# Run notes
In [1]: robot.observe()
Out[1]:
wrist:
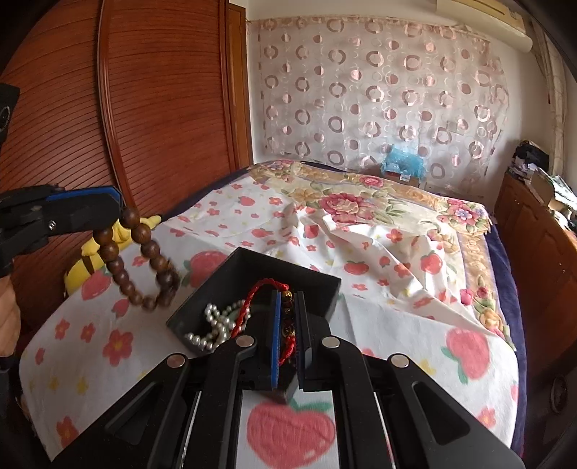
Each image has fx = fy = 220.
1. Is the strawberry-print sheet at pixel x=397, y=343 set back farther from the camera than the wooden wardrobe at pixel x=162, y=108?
No.
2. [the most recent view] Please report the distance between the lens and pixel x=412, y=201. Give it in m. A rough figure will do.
About 1.01 m.
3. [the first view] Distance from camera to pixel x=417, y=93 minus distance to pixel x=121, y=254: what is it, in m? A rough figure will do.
About 0.88 m.
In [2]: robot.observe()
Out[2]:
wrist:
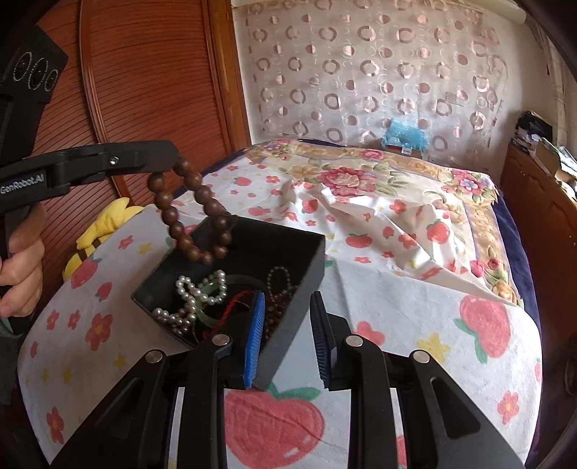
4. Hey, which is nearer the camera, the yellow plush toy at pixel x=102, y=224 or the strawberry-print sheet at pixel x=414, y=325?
The strawberry-print sheet.
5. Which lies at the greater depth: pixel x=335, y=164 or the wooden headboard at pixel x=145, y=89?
Pixel x=335, y=164.
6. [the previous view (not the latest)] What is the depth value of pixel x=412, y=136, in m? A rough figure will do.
About 1.46 m.
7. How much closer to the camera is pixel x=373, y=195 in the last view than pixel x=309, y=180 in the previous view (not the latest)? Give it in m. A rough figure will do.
0.39 m.
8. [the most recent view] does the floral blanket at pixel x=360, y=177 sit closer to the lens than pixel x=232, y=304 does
No.
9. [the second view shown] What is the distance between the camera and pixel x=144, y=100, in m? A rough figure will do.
About 0.63 m.
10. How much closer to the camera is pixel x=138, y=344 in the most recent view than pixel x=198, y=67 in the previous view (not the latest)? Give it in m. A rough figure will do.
0.59 m.
